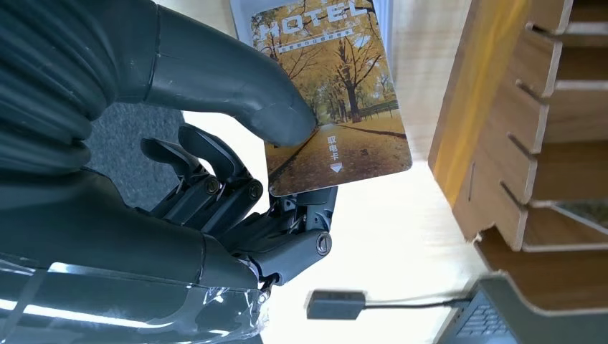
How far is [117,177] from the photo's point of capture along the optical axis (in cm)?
112.4

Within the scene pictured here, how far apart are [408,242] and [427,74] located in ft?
0.645

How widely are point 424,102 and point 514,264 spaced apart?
0.134m

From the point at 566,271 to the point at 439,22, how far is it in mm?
175

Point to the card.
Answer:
[334,93]

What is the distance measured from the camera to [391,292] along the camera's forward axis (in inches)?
16.27

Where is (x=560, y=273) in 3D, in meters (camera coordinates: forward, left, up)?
(0.175, -0.147, -0.056)

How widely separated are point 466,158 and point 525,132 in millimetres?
59

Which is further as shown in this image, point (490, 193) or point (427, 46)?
point (427, 46)

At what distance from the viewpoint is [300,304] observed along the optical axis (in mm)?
419

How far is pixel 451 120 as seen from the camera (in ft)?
0.766

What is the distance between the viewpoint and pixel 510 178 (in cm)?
16.1

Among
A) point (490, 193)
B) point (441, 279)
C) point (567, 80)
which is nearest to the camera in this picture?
point (567, 80)

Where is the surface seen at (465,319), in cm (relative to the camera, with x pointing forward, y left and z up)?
(44.4, -23.6, -20.8)

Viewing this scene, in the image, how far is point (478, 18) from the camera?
0.196 m

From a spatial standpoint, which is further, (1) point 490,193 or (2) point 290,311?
(2) point 290,311

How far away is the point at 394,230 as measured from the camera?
1.119 ft

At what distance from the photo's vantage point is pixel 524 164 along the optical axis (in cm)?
15.0
